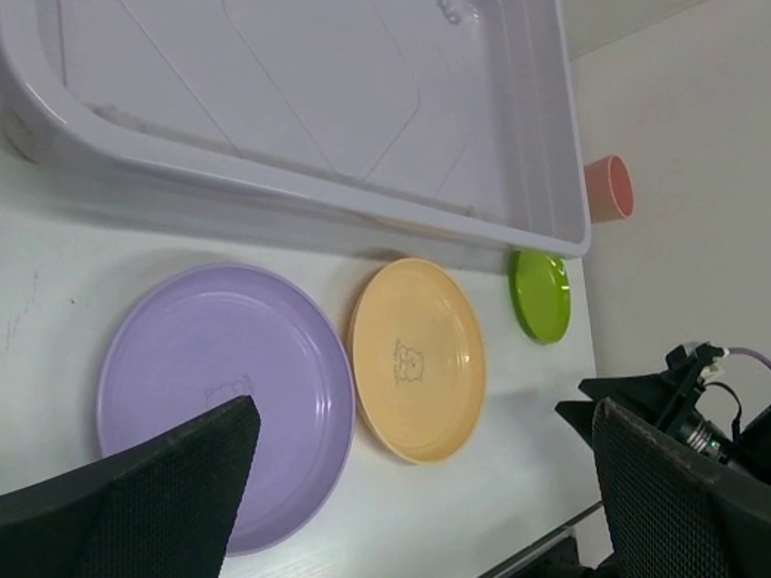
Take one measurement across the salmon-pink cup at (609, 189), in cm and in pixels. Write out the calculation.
Actual span ≈ 7.8 cm
Edge pixels: (605, 159), (614, 219)
Span in the image = √((614 − 605)² + (219 − 159)²) = 61 px
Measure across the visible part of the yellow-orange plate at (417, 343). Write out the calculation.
Actual span ≈ 20.0 cm
Edge pixels: (402, 259), (436, 462)
Span in the image = √((436 − 402)² + (462 − 259)²) = 206 px
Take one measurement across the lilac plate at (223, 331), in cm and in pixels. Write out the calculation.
Actual span ≈ 19.5 cm
Edge pixels: (129, 314), (338, 479)
Span in the image = √((338 − 129)² + (479 − 314)²) = 266 px
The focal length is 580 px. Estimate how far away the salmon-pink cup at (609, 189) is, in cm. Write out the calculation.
Distance from the camera = focal length × actual span ÷ span in the image = 580 × 7.8 ÷ 61 = 74.2 cm
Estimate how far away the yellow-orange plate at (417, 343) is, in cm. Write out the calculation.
Distance from the camera = focal length × actual span ÷ span in the image = 580 × 20.0 ÷ 206 = 56.3 cm
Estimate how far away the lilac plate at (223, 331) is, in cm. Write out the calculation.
Distance from the camera = focal length × actual span ÷ span in the image = 580 × 19.5 ÷ 266 = 42.5 cm
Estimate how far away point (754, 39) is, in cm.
81.9
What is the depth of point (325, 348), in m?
0.48
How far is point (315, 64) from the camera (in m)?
0.52
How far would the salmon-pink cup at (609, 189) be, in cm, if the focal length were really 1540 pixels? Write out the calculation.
Distance from the camera = focal length × actual span ÷ span in the image = 1540 × 7.8 ÷ 61 = 196.9 cm
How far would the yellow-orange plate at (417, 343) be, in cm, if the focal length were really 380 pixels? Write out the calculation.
Distance from the camera = focal length × actual span ÷ span in the image = 380 × 20.0 ÷ 206 = 36.9 cm
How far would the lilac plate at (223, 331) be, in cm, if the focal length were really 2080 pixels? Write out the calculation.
Distance from the camera = focal length × actual span ÷ span in the image = 2080 × 19.5 ÷ 266 = 152.5 cm
